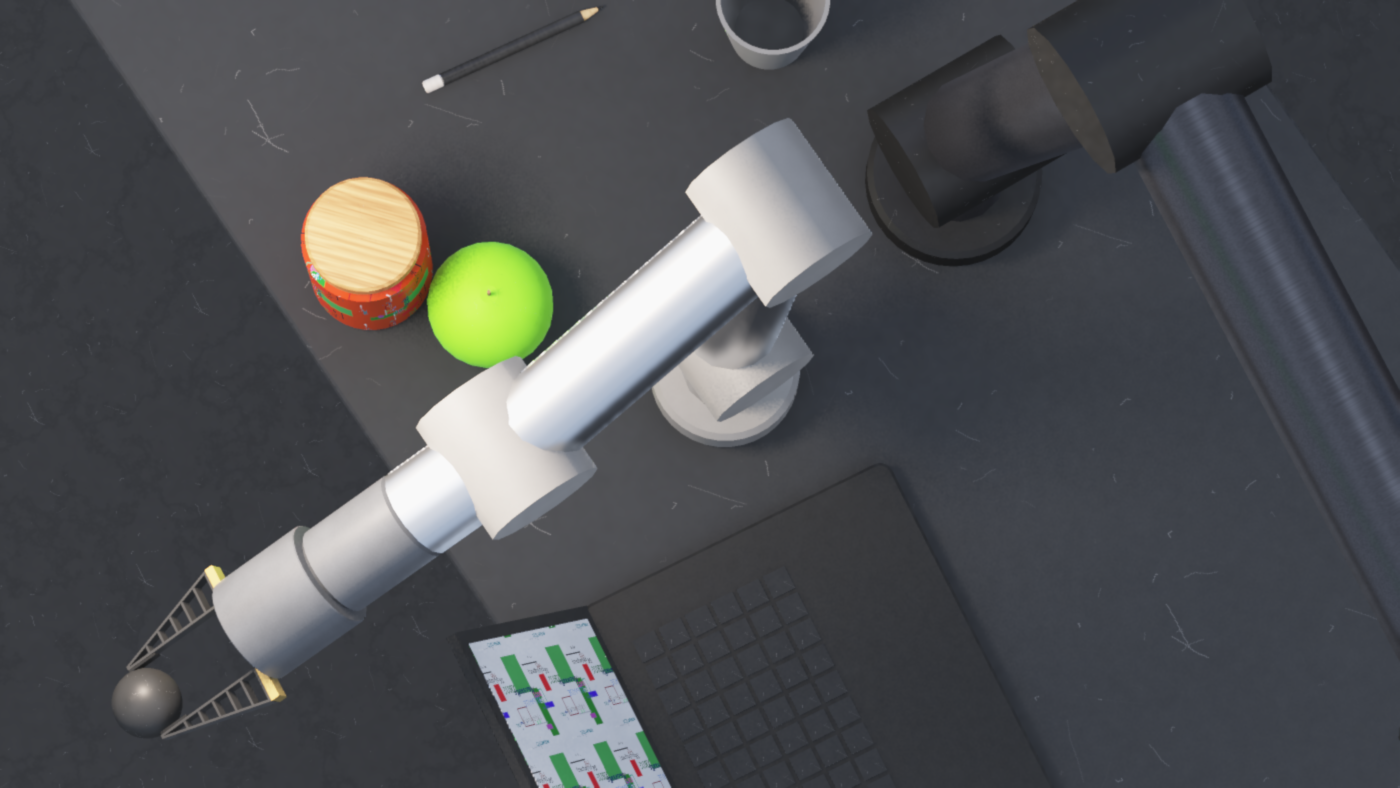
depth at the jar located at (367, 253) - 3.4 metres
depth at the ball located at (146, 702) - 3.2 metres
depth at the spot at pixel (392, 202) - 3.4 metres
